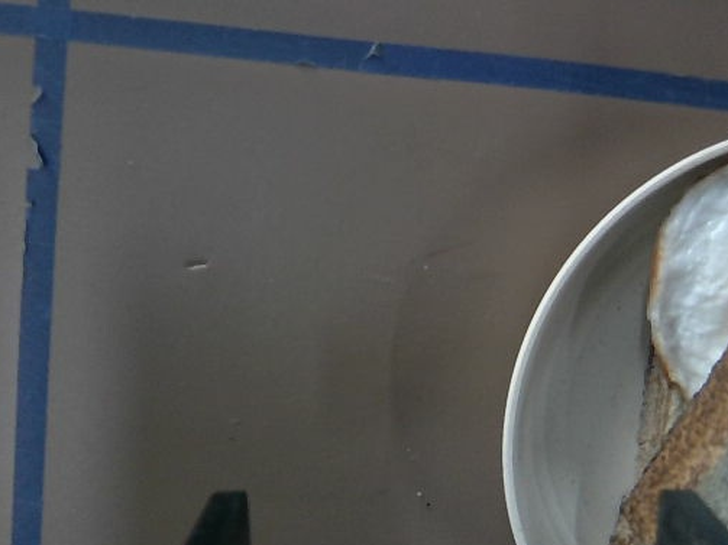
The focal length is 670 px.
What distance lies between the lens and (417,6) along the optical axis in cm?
20.6

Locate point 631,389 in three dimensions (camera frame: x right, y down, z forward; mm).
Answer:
(90, 39, 221)

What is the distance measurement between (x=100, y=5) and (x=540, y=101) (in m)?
0.139

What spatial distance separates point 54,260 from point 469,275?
133 mm

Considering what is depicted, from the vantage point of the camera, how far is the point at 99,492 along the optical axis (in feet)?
0.754

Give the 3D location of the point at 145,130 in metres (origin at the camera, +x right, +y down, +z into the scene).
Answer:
(-0.068, -0.044, 0.212)

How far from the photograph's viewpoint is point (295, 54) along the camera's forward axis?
8.20 inches

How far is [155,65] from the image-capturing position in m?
0.209

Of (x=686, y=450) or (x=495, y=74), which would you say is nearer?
(x=686, y=450)

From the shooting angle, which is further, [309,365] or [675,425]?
[309,365]

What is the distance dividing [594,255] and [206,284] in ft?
0.403

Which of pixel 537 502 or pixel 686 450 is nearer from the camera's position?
pixel 686 450

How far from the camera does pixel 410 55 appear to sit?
208 mm

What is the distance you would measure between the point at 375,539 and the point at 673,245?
139 mm

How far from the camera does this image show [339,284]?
21.9 cm

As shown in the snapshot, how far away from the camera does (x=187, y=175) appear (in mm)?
214

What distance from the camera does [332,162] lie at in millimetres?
213

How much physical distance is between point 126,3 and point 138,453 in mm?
144

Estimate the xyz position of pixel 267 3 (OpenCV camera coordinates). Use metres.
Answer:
(-0.030, -0.083, 0.206)

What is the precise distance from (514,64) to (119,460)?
183mm

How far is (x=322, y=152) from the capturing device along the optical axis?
0.213 m
